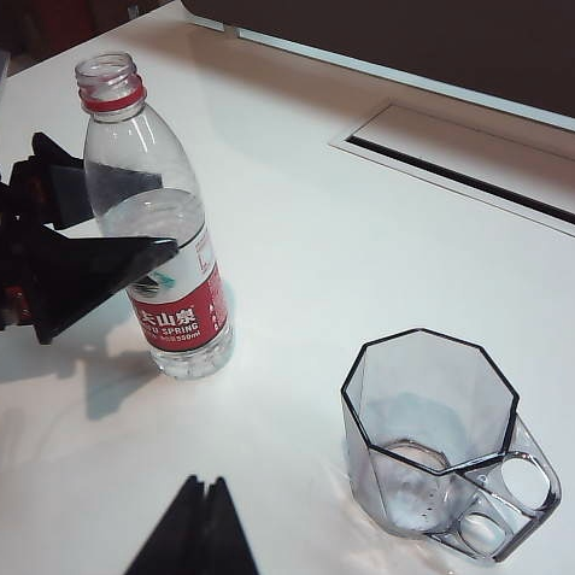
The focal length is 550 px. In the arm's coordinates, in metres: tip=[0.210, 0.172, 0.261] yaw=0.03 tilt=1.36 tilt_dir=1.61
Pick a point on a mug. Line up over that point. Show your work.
Mug: at (427, 446)
Where the gripper would land: below the picture
Error right in the picture ≈ 0.100 m
Error up in the picture ≈ 0.145 m
Picture right, in the arm's axes = (cos(yaw), sin(yaw)) = (cos(0.03), sin(0.03)) = (1.000, 0.030)
Picture up, in the arm's axes = (-sin(yaw), cos(yaw)) = (-0.030, 1.000)
Move = error right × picture right + error up × picture up = 0.100 × (1.000, 0.030) + 0.145 × (-0.030, 1.000) = (0.096, 0.148) m
Goal = tip + move = (0.210, 0.172) + (0.096, 0.148) = (0.306, 0.320) m
Distance to move = √(0.096² + 0.148²) = 0.176 m
Lined up already (within 0.02 m)? 0.176 ≥ 0.02, so no
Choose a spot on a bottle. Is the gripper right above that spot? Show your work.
Bottle: at (183, 316)
Where the gripper would land: below the picture
Error right in the picture ≈ -0.053 m
Error up in the picture ≈ 0.196 m
Picture right, in the arm's axes = (cos(yaw), sin(yaw)) = (cos(0.03), sin(0.03)) = (1.000, 0.030)
Picture up, in the arm's axes = (-sin(yaw), cos(yaw)) = (-0.030, 1.000)
Move = error right × picture right + error up × picture up = -0.053 × (1.000, 0.030) + 0.196 × (-0.030, 1.000) = (-0.059, 0.194) m
Goal = tip + move = (0.210, 0.172) + (-0.059, 0.194) = (0.151, 0.366) m
Distance to move = √((-0.059)² + 0.194²) = 0.203 m
Lined up (within 0.02 m)? 0.203 ≥ 0.02, so no
